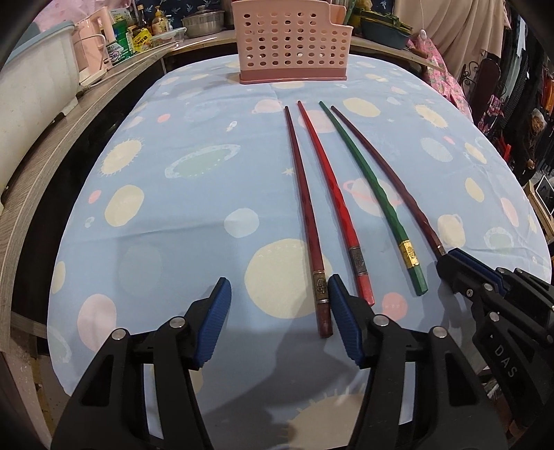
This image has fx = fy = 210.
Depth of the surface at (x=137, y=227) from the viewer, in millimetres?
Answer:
Somewhere near 147 mm.
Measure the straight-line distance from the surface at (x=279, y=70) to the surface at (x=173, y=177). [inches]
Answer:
approx 9.5 in
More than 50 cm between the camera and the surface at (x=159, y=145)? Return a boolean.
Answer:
false
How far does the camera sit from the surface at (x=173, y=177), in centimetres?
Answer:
Its depth is about 17.4 cm.
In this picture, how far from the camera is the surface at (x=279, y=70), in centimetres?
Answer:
27.0 cm, roughly.
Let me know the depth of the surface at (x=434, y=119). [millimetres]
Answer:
Approximately 241 mm.
